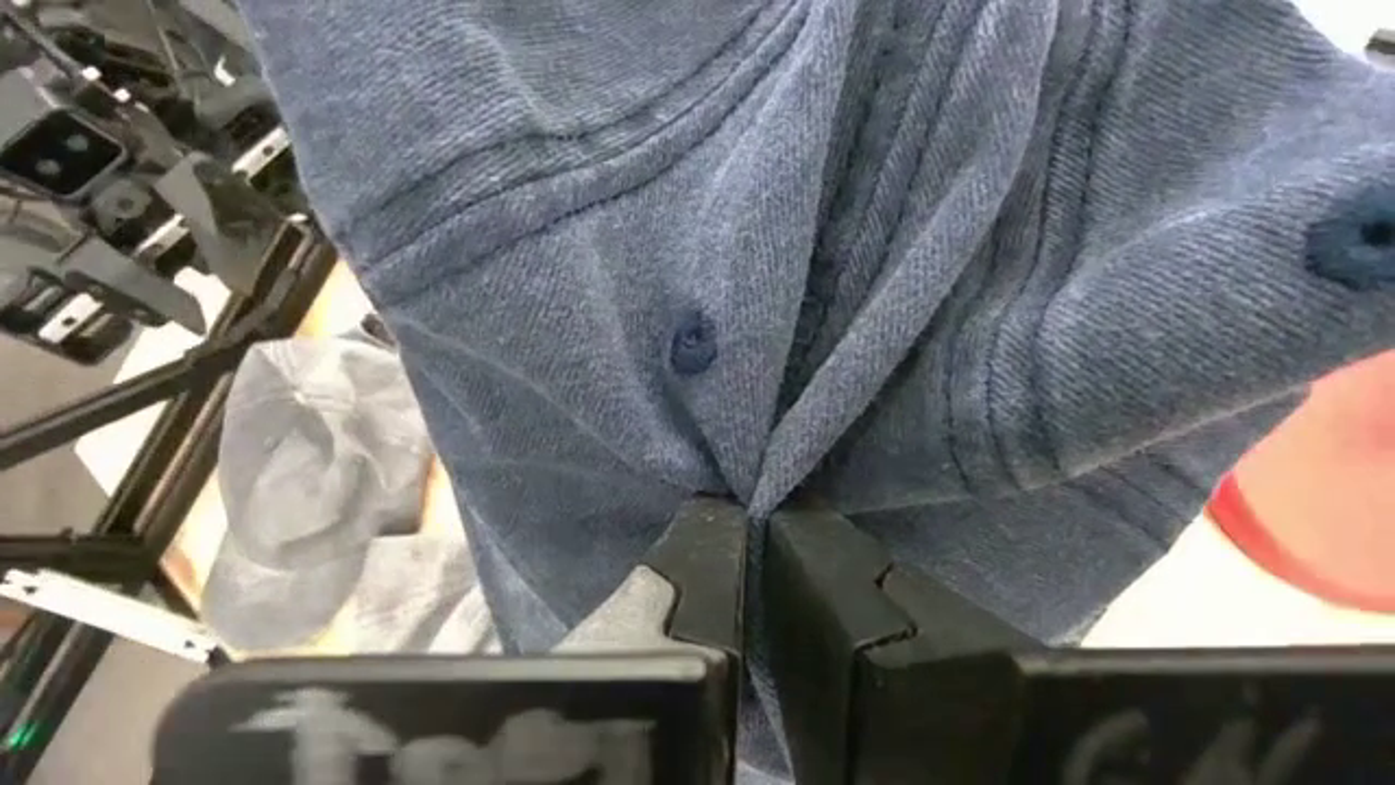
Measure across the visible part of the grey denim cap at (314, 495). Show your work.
Physical span ~ 15.8 cm
Edge pixels: (220, 485), (419, 508)
Span in the image = sqrt((419 - 220)**2 + (508 - 485)**2) = 200 px
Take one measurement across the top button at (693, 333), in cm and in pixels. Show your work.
Physical span ~ 1.0 cm
Edge pixels: (693, 310), (693, 373)
Span in the image = 373 - 310 = 63 px
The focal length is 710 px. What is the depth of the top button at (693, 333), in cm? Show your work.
Distance from the camera = focal length * physical span / span in the image = 710 * 1.0 / 63 = 11.3 cm
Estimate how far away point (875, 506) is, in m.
0.114
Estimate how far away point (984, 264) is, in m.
0.114
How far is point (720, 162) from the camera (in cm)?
11.6
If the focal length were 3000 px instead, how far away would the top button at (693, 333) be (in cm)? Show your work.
Distance from the camera = focal length * physical span / span in the image = 3000 * 1.0 / 63 = 47.6 cm
